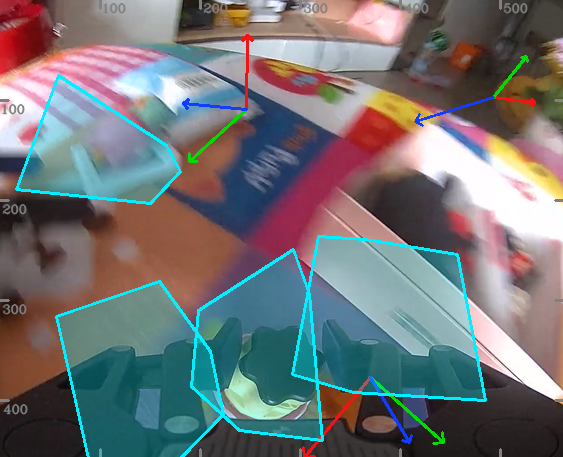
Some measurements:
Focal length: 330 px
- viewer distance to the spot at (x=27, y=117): 0.26 m
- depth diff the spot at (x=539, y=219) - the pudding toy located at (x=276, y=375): 0.14 m
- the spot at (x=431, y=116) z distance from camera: 0.46 m
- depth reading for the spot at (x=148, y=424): 0.14 m
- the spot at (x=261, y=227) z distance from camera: 0.25 m
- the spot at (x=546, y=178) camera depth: 0.45 m
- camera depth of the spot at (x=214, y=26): 1.22 m
